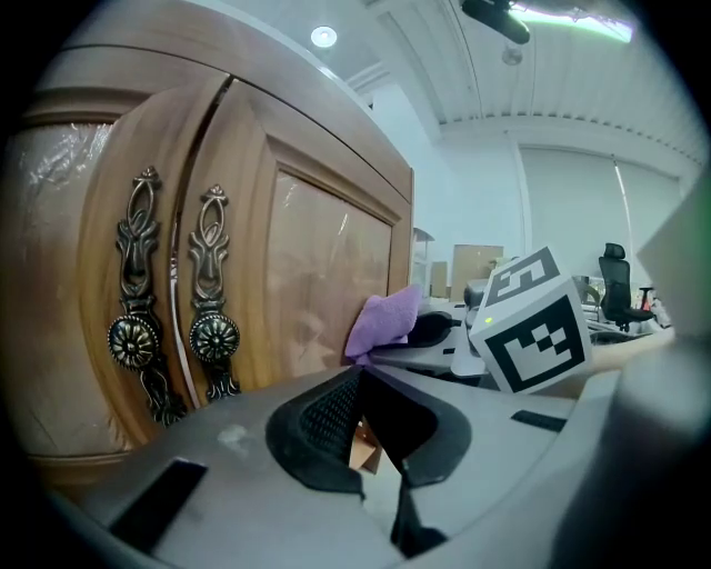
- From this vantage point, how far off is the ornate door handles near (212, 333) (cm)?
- 5.8 centimeters
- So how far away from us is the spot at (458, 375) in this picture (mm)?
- 97 millimeters
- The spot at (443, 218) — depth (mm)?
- 1998 millimeters
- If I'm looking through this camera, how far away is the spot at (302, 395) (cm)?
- 6.7 centimeters
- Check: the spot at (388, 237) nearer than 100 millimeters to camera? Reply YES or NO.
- NO
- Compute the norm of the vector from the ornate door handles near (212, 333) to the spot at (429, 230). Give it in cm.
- 242.3 centimeters
